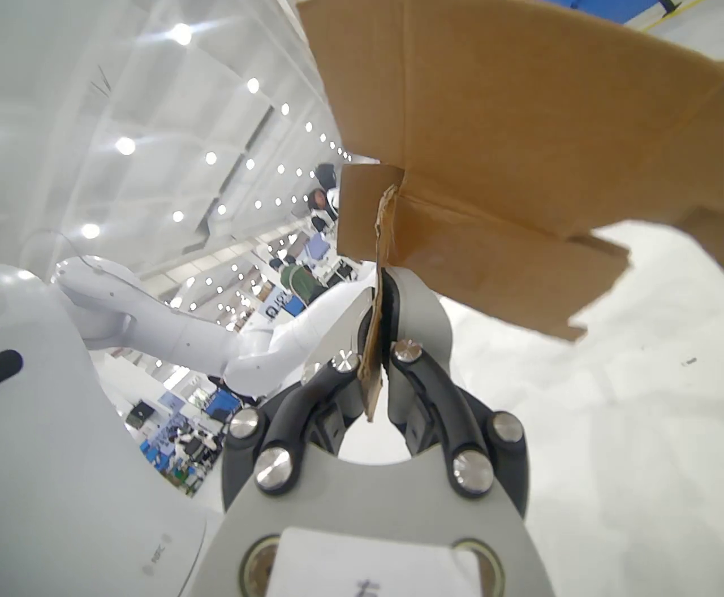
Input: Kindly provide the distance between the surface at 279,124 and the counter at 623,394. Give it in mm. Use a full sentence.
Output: The straight-line distance between the surface at 279,124 and the counter at 623,394 is 7151 millimetres.
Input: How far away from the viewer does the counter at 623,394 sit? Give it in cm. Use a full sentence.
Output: In this image, the depth of the counter at 623,394 is roughly 25.0 centimetres.
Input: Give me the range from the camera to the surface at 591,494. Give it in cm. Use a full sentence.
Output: The surface at 591,494 has a depth from the camera of 21.7 centimetres.
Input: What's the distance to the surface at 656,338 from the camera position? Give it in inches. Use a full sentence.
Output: Looking through the camera, the surface at 656,338 is about 10.2 inches away.
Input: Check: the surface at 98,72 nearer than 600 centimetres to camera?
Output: yes
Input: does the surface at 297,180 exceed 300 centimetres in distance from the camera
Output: yes
